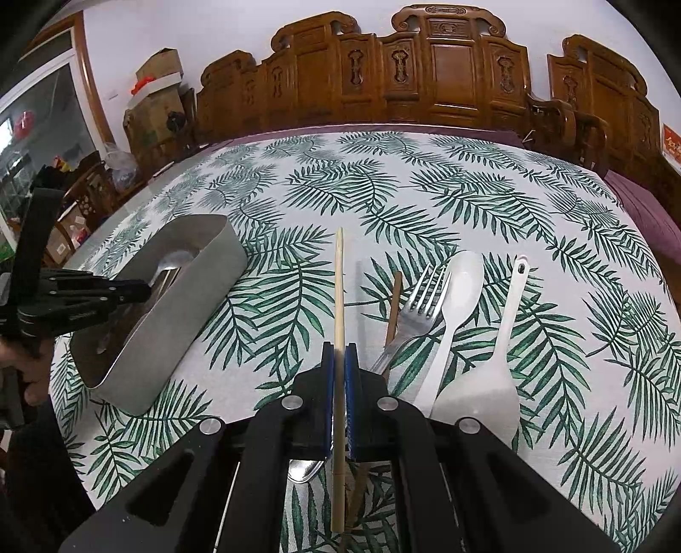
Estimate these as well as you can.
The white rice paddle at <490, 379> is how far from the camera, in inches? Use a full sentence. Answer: Measured from the camera, the white rice paddle at <490, 379> is 5.0 in away.
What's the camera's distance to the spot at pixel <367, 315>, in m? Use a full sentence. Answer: In camera coordinates, the spot at pixel <367, 315> has a depth of 0.198 m.
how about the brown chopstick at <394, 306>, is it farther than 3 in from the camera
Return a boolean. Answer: True
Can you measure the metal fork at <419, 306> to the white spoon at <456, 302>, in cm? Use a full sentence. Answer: In the real scene, the metal fork at <419, 306> and the white spoon at <456, 302> are separated by 2.8 cm, point to point.
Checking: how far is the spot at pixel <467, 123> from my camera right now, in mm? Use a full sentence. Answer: Looking through the camera, the spot at pixel <467, 123> is about 877 mm away.
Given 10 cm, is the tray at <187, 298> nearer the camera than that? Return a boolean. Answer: False
